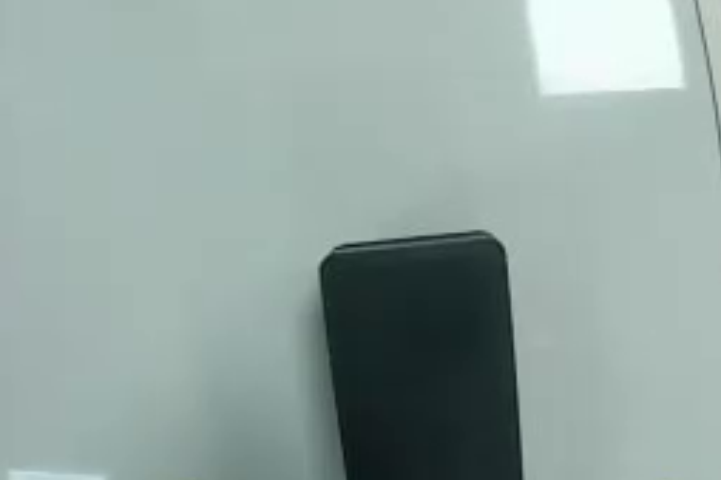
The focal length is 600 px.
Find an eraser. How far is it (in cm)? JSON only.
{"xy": [427, 427], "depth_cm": 14.9}
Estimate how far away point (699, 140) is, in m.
0.177
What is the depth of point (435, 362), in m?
0.148
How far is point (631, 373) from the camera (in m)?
0.183
